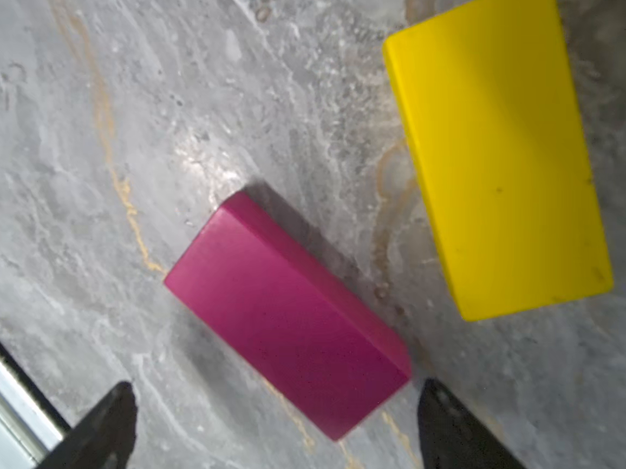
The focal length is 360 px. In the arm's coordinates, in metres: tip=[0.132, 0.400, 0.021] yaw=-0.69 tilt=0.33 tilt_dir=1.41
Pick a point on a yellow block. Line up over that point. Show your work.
Yellow block: pixel (496, 148)
Spot straight below the gripper: (284, 402)
Offset right in the image ≈ 0.044 m
Offset up in the image ≈ 0.063 m
Image right, in the arm's axes = (cos(yaw), sin(yaw)) = (cos(-0.69), sin(-0.69)) = (0.771, -0.637)
Image up, in the arm's axes = (-sin(yaw), cos(yaw)) = (0.637, 0.771)
Move = offset right × image right + offset up × image up = 0.044 × (0.771, -0.637) + 0.063 × (0.637, 0.771) = (0.074, 0.021) m
New position = tip + move = (0.132, 0.400) + (0.074, 0.021) = (0.206, 0.421) m
Length of the move = √(0.074² + 0.021²) = 0.077 m
Lined up to begin with (within 0.02 m)? 0.077 ≥ 0.02, so no
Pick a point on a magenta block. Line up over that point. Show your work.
Magenta block: pixel (288, 315)
Spot straight below the gripper: (284, 402)
Offset right in the image ≈ 0.002 m
Offset up in the image ≈ 0.023 m
Image right, in the arm's axes = (cos(yaw), sin(yaw)) = (cos(-0.69), sin(-0.69)) = (0.771, -0.637)
Image up, in the arm's axes = (-sin(yaw), cos(yaw)) = (0.637, 0.771)
Move = offset right × image right + offset up × image up = 0.002 × (0.771, -0.637) + 0.023 × (0.637, 0.771) = (0.016, 0.016) m
New position = tip + move = (0.132, 0.400) + (0.016, 0.016) = (0.148, 0.416) m
Length of the move = √(0.016² + 0.016²) = 0.023 m
Lined up to begin with (within 0.02 m)? 0.023 ≥ 0.02, so no
